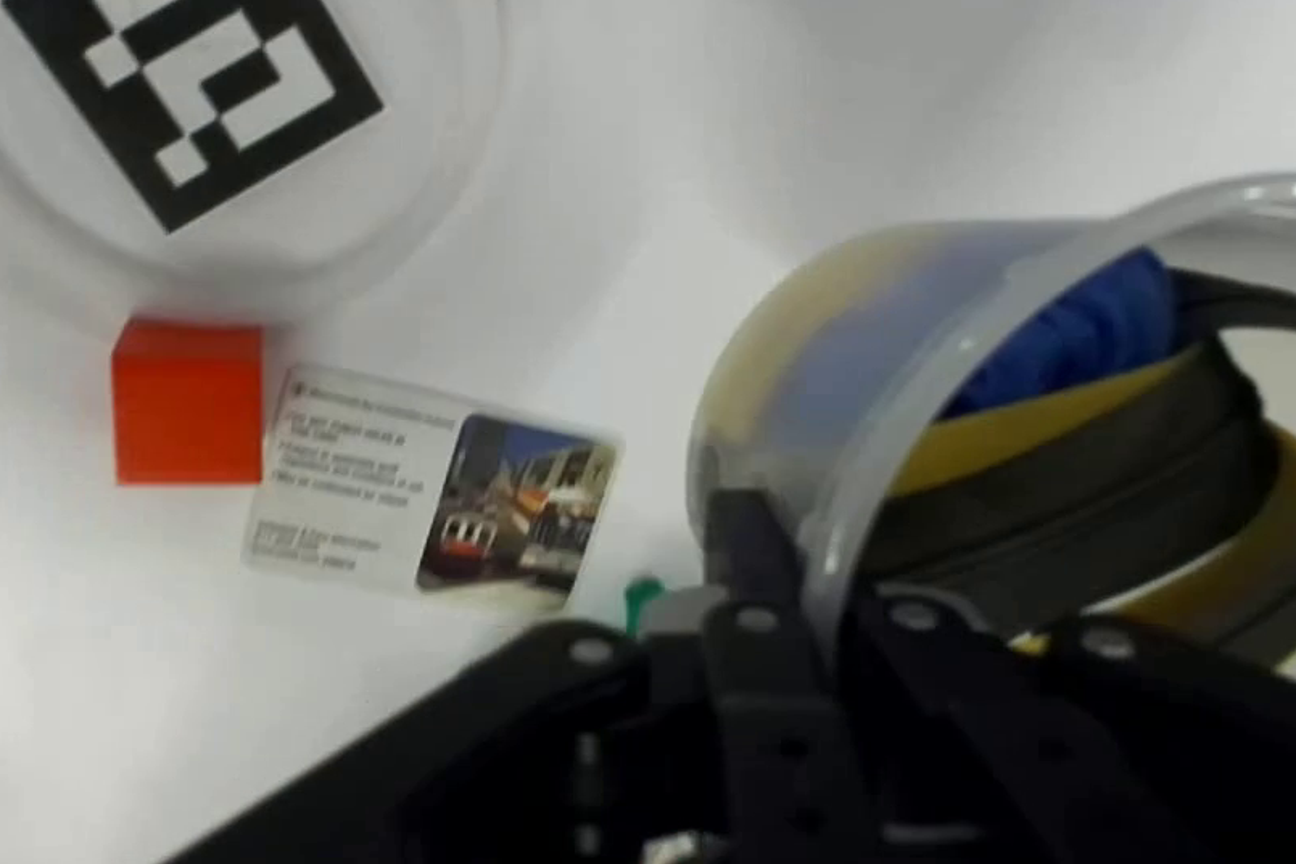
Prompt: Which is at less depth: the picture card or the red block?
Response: That would be the red block.

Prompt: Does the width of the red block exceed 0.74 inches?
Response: yes

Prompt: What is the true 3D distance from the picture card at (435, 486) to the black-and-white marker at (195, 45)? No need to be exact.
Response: 5 inches

